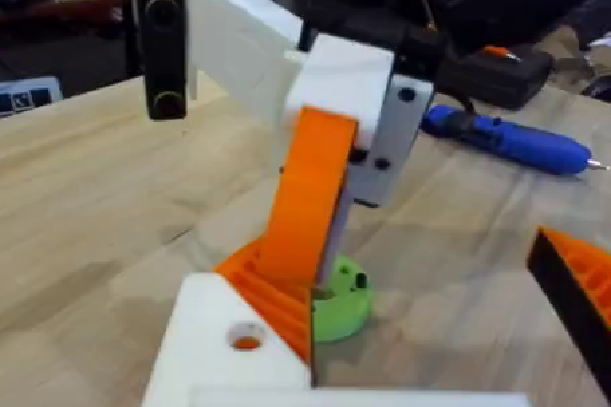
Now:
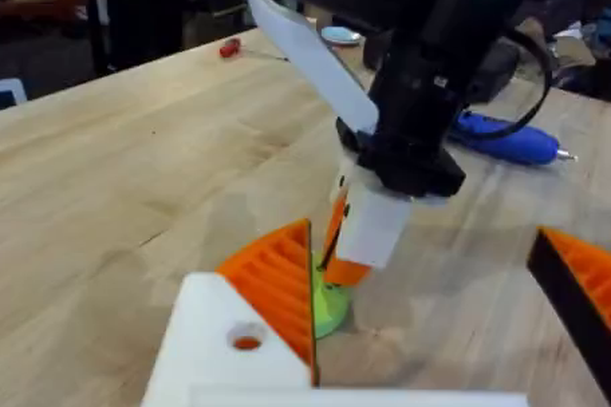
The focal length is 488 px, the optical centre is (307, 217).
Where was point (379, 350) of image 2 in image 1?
[401, 351]
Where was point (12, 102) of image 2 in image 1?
[48, 100]
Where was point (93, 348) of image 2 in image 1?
[120, 339]
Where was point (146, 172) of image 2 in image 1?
[176, 170]
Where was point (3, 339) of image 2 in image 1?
[36, 326]
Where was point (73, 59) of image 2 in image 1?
[106, 59]
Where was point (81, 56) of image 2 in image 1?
[115, 57]
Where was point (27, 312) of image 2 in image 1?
[59, 302]
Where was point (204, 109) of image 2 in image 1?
[233, 110]
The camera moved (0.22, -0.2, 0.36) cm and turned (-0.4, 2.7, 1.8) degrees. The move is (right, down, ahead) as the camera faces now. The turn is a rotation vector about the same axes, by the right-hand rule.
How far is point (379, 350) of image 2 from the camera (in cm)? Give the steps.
In image 1: (401, 351)
Lens distortion: small
With the camera's turn undone = (401, 351) rotated by (0.4, -2.7, -1.8) degrees = (381, 344)
Disparity in y = 344 − 350 = -6 px, too small to triangulate
Depth ≈ 36.0 cm
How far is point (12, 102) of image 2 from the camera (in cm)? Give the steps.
In image 1: (48, 100)
Lens distortion: small
With the camera's turn undone = (48, 100) rotated by (0.4, -2.7, -1.8) degrees = (14, 102)
Disparity in x = 14 − 12 = 2 px, too small to triangulate
Depth ≈ 140.5 cm
